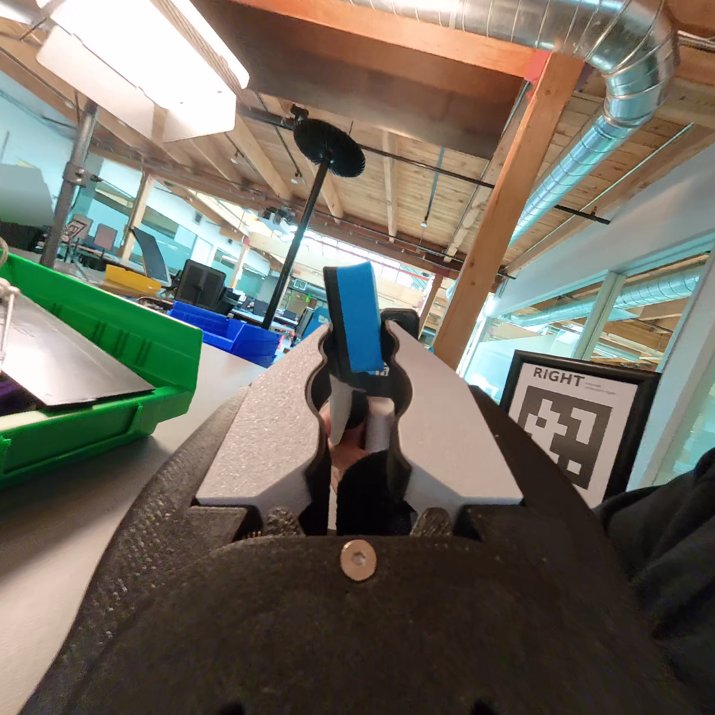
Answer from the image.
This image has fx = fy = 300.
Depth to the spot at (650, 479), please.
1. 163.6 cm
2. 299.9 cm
1. 163.6 cm
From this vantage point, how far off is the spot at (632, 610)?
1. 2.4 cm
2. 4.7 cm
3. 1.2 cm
2. 4.7 cm
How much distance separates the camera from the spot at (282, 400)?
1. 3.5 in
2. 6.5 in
1. 3.5 in
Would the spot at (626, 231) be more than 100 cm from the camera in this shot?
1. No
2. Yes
2. Yes
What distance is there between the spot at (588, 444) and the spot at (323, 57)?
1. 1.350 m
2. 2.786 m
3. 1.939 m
2. 2.786 m
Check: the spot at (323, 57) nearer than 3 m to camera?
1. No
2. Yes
2. Yes
